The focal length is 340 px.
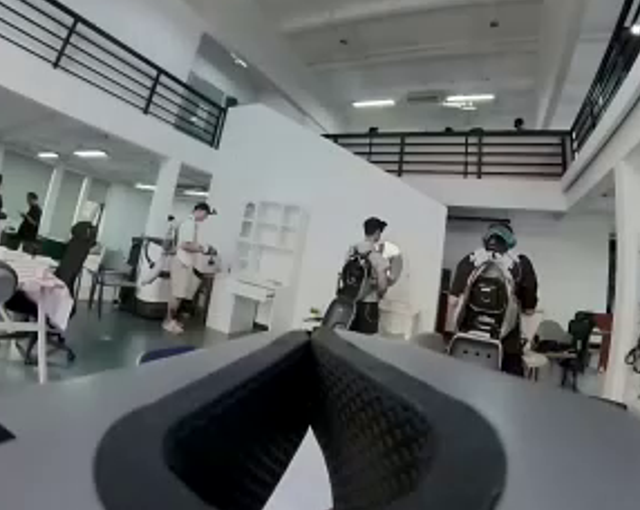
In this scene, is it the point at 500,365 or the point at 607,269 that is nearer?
the point at 500,365

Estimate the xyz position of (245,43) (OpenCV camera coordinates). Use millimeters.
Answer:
(-1512, -4111, 5672)

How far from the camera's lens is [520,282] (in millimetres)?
1877

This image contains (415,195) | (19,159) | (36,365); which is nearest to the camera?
(36,365)

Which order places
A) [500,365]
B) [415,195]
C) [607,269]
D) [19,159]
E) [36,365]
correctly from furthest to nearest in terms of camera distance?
[19,159] > [607,269] > [415,195] > [36,365] > [500,365]

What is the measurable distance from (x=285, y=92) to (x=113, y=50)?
4076mm

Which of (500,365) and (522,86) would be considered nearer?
(500,365)

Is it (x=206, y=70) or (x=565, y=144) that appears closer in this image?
(x=565, y=144)

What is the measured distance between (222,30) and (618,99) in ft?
20.020

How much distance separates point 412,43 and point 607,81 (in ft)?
14.681

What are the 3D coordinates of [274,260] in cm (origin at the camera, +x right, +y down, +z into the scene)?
(-64.5, 9.0, 481.9)

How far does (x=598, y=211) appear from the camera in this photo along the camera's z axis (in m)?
4.827

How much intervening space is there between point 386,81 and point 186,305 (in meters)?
6.890

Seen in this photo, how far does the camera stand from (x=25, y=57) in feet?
8.642

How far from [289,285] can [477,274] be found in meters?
3.069

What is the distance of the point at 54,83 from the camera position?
303.0cm

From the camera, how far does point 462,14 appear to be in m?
5.081

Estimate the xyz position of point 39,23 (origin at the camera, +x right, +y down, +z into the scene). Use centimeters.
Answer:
(-353.6, -261.3, 274.0)

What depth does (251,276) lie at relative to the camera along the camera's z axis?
4.939m

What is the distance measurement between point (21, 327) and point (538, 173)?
6.436 m

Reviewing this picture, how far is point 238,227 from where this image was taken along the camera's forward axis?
5177mm

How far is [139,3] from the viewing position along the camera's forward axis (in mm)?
3804

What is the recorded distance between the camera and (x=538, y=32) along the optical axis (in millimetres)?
5057
